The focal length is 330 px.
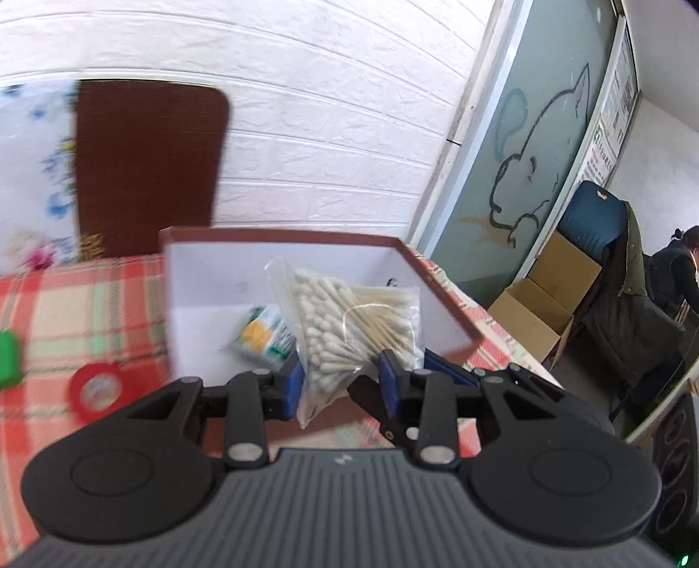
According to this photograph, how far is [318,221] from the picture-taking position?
1.953ft

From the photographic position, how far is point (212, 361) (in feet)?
0.991

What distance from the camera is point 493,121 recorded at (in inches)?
26.05

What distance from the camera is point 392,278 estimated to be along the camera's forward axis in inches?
16.57

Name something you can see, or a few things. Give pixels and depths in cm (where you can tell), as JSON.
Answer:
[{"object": "green box", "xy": [9, 358]}, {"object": "brown box", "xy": [280, 238], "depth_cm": 33.9}, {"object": "red tape roll", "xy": [94, 389], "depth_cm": 21.1}, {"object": "small yellow-green packet", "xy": [262, 337], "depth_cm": 31.3}]

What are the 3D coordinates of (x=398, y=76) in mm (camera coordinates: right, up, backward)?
(102, 363, -487)

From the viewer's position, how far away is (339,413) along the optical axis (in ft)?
0.842

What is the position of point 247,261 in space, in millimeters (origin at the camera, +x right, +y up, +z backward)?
(-99, 22, -335)

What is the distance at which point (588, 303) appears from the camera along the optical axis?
47.85 inches

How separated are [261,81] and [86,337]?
385mm

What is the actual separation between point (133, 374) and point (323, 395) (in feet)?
0.735

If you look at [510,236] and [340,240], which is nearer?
[340,240]

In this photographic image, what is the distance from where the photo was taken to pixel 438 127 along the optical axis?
0.618m

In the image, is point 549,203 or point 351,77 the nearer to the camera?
point 351,77

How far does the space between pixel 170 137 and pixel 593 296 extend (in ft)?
5.442

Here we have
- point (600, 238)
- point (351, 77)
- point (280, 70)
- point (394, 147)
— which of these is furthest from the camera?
point (600, 238)

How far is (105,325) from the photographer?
11.06 inches

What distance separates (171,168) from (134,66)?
0.491ft
